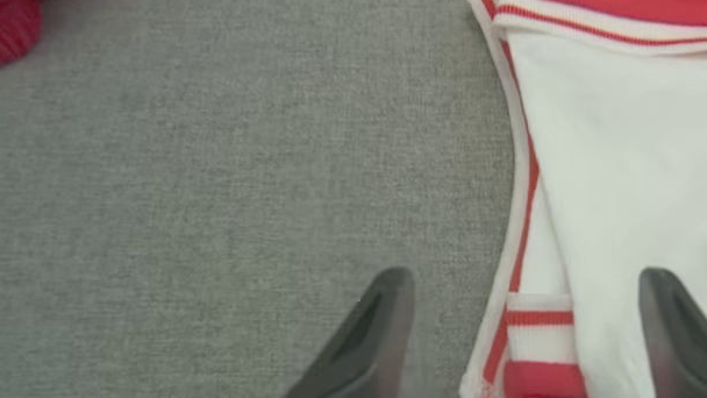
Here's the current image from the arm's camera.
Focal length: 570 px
The depth of the spot at pixel (x=587, y=385) is 12.3 cm.
The distance between the lens and the spot at pixel (x=608, y=155) is 14.7 cm.
The camera sees the spot at pixel (x=118, y=335) at a depth of 17.0 cm.
From where the picture was taken, the spot at pixel (x=320, y=1) is about 21.7 cm away.
The direct distance between the spot at pixel (x=264, y=254) and the spot at pixel (x=320, y=1) works out to 9.7 cm.
The spot at pixel (x=118, y=335) lies at a distance from the spot at pixel (x=251, y=370) of about 3.8 cm.
